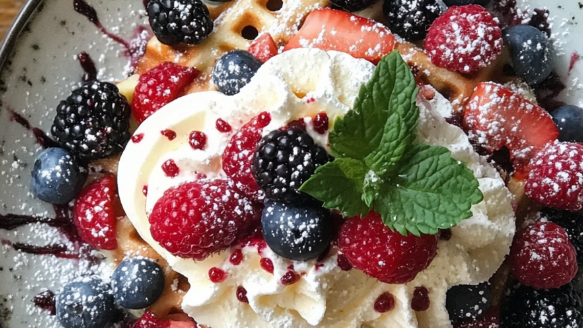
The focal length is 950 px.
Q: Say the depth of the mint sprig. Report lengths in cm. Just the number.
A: 23.7
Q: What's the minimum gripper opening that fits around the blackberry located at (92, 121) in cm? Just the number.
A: 2.2
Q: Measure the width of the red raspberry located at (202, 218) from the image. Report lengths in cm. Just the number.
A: 1.9
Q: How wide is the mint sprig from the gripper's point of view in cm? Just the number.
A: 3.8
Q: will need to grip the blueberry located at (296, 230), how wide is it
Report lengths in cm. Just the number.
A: 1.8
